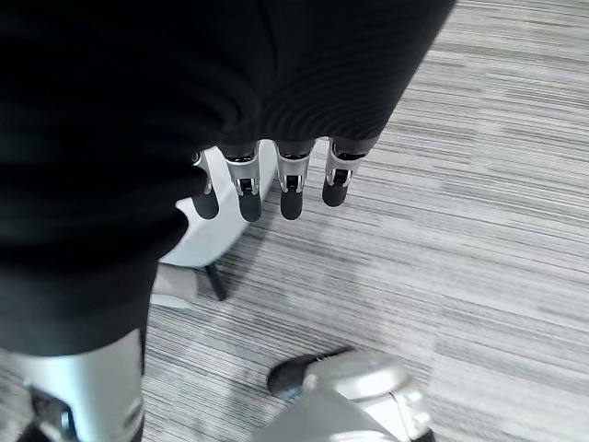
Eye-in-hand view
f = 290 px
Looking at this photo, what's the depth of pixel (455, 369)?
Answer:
About 55.7 centimetres.
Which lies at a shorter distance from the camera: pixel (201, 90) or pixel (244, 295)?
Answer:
That would be pixel (201, 90).
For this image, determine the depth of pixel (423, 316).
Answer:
Roughly 58.7 centimetres from the viewpoint.
